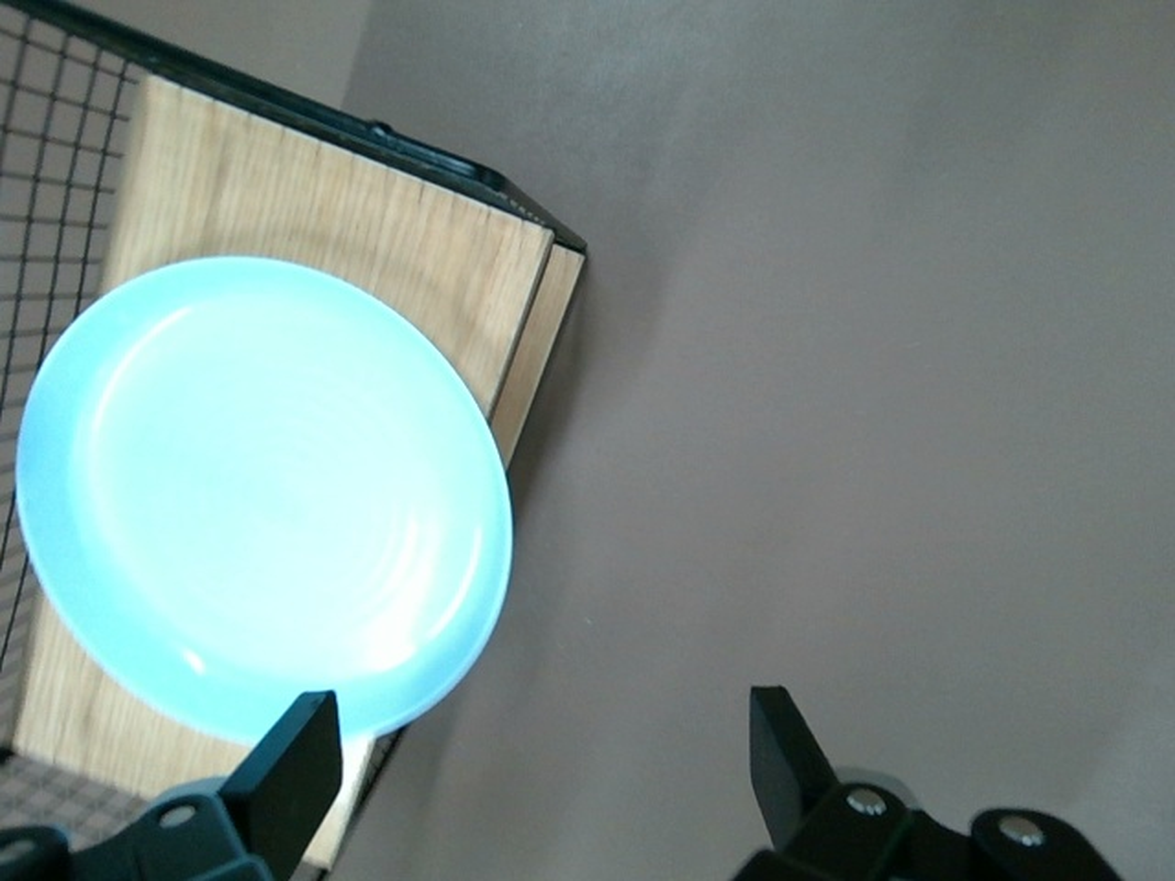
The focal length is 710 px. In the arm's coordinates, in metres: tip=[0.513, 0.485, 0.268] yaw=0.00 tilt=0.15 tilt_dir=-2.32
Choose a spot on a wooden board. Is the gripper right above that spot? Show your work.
Wooden board: at (217, 182)
Where the gripper would land: (614, 443)
Error right in the picture ≈ -0.129 m
Error up in the picture ≈ 0.131 m
Picture right, in the arm's axes = (cos(yaw), sin(yaw)) = (cos(0.00), sin(0.00)) = (1.000, 0.000)
Picture up, in the arm's axes = (-sin(yaw), cos(yaw)) = (0.000, 1.000)
Move = error right × picture right + error up × picture up = -0.129 × (1.000, 0.000) + 0.131 × (0.000, 1.000) = (-0.129, 0.131) m
New position = tip + move = (0.513, 0.485) + (-0.129, 0.131) = (0.384, 0.616) m
Distance to move = √((-0.129)² + 0.131²) = 0.184 m
Lined up (within 0.02 m)? 0.184 ≥ 0.02, so no
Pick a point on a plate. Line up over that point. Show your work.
Plate: at (263, 496)
Where the gripper would land: (614, 443)
Error right in the picture ≈ -0.122 m
Error up in the picture ≈ 0.017 m, after correcting for the viewing angle (in raw pixels, the point is below the landing spot)
Picture right, in the arm's axes = (cos(yaw), sin(yaw)) = (cos(0.00), sin(0.00)) = (1.000, 0.000)
Picture up, in the arm's axes = (-sin(yaw), cos(yaw)) = (0.000, 1.000)
Move = error right × picture right + error up × picture up = -0.122 × (1.000, 0.000) + 0.017 × (0.000, 1.000) = (-0.122, 0.017) m
New position = tip + move = (0.513, 0.485) + (-0.122, 0.017) = (0.391, 0.502) m
Distance to move = √((-0.122)² + 0.017²) = 0.123 m
Already lined up (within 0.02 m)? 0.123 ≥ 0.02, so no
